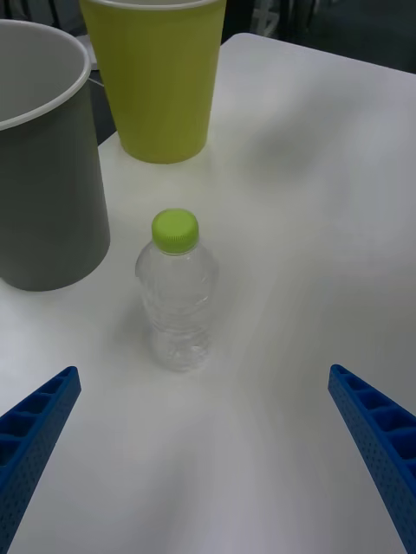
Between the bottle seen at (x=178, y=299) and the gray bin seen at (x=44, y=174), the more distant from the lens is the gray bin.
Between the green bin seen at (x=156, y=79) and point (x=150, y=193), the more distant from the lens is point (x=150, y=193).
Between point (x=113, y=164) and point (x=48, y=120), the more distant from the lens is point (x=113, y=164).
